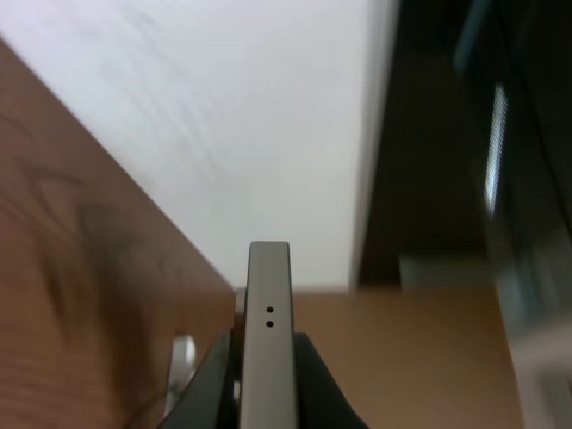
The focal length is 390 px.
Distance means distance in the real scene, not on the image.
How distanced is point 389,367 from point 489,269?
41.4cm

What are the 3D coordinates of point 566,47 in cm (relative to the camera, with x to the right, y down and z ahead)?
(201.4, -120.4, 282.4)

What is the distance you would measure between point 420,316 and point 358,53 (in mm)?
925

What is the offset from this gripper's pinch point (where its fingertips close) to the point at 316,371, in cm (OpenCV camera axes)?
(1.0, -0.5, -2.3)

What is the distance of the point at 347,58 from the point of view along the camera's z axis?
39.7 cm

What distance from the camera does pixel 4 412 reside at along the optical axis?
0.358 meters

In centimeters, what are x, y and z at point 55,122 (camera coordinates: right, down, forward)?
(-26.6, -10.7, 43.6)

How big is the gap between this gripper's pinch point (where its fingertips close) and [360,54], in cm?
36.4

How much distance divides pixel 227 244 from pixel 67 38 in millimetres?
613

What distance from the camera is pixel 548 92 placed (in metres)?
2.896

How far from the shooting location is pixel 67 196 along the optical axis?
45.7 centimetres

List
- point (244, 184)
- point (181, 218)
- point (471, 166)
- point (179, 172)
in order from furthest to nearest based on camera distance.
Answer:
1. point (471, 166)
2. point (181, 218)
3. point (244, 184)
4. point (179, 172)

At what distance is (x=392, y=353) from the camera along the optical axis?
1.099 m

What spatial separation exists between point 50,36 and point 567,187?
3.356 metres

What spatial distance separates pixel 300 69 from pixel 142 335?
1.627 ft

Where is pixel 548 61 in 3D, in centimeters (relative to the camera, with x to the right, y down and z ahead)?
(192.2, -112.2, 287.5)

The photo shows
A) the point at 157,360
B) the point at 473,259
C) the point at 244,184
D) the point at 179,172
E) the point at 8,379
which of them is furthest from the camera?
the point at 473,259

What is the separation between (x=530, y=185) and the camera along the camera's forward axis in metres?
3.198

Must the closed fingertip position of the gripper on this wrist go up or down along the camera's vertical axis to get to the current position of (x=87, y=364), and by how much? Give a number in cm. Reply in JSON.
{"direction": "down", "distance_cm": 16.0}

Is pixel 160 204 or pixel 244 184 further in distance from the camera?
pixel 160 204

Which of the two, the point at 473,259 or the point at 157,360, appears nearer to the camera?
the point at 157,360

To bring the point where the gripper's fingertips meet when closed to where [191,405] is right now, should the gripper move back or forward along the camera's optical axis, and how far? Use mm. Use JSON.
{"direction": "back", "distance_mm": 34}

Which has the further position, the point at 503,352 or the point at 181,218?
the point at 503,352

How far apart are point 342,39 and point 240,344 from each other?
35.7 cm

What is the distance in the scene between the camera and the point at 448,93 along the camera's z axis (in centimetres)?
152.1

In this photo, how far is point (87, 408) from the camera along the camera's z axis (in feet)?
1.597

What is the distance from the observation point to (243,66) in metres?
0.396
